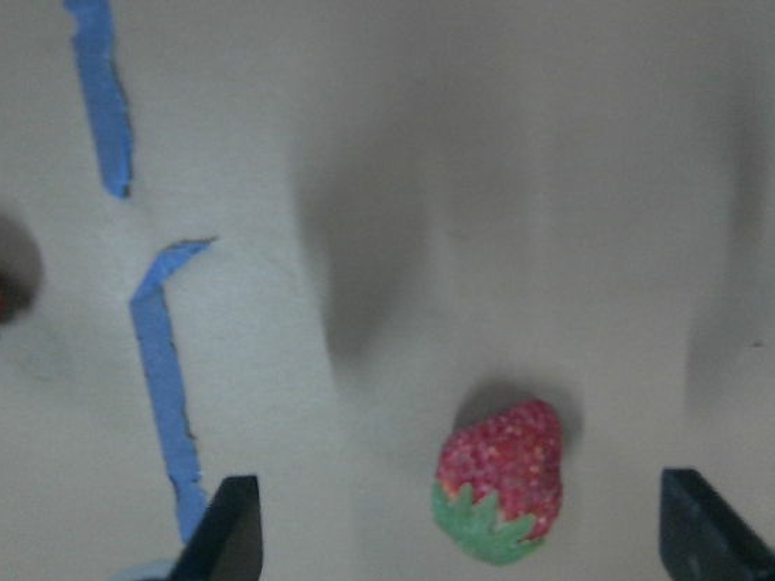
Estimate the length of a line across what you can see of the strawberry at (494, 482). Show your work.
True size ~ 2.9 cm
Opposite edges: (436, 482), (560, 482)
Size in the image = 560 - 436 = 124 px
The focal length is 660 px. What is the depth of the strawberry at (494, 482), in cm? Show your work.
Depth = focal length * true size / size in the image = 660 * 2.9 / 124 = 15.4 cm
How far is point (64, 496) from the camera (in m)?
0.189
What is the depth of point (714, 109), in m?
0.141
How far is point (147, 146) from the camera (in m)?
0.149
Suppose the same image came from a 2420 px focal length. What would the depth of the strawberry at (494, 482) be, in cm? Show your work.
Depth = focal length * true size / size in the image = 2420 * 2.9 / 124 = 56.6 cm
